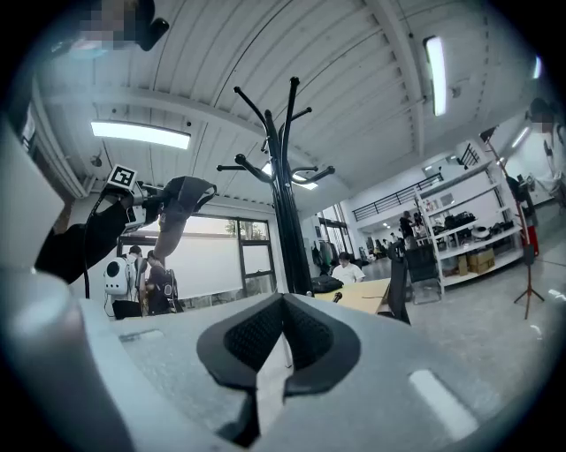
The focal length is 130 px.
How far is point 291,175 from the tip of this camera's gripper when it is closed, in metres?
0.29

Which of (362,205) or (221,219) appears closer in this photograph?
(221,219)

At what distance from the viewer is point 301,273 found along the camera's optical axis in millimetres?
255

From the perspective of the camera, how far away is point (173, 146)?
1.05 meters

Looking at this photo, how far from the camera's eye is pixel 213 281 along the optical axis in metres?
2.56

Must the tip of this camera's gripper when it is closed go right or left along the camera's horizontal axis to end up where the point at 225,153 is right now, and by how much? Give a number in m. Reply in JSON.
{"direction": "left", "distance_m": 0.912}

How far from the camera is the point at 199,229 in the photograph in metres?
2.66

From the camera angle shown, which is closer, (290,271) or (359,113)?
(290,271)

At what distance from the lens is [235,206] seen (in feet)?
9.86

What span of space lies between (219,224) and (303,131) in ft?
8.67

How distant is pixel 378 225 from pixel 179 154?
6.05m

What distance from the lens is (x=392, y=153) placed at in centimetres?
214.9

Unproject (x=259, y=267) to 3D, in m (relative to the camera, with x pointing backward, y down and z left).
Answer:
(-3.415, 1.022, 0.708)

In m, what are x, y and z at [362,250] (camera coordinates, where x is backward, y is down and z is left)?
(-4.768, 0.816, -2.942)

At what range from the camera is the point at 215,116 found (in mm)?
1036

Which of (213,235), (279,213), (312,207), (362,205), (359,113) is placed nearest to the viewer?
(279,213)

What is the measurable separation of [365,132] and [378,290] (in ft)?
7.45

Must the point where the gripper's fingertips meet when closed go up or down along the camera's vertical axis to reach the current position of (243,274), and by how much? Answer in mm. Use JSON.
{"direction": "down", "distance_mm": 1028}

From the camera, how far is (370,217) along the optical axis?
15.001 ft

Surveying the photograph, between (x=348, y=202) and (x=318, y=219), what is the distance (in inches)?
58.99

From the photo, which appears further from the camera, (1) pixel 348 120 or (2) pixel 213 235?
(2) pixel 213 235

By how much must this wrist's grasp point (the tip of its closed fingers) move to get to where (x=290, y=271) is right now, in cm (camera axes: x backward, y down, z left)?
(-15.5, 3.2, -1.5)

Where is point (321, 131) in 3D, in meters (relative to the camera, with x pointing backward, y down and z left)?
(-1.656, -1.434, -0.509)

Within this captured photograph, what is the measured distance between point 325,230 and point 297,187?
239.1cm

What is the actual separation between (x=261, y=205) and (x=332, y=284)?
2733 mm

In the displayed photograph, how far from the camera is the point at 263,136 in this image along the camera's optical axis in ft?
4.74

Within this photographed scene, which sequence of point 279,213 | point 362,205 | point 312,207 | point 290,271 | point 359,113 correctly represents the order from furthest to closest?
point 362,205
point 312,207
point 359,113
point 279,213
point 290,271
